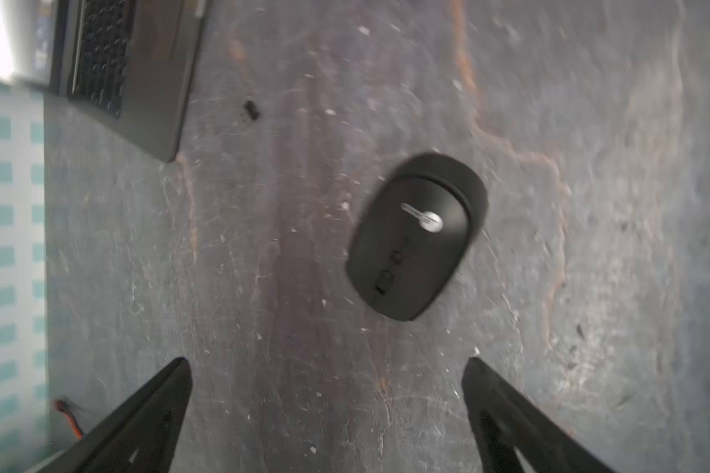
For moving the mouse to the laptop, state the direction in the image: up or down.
up
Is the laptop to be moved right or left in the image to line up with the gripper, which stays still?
right
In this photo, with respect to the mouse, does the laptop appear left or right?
left
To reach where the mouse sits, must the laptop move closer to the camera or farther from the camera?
closer
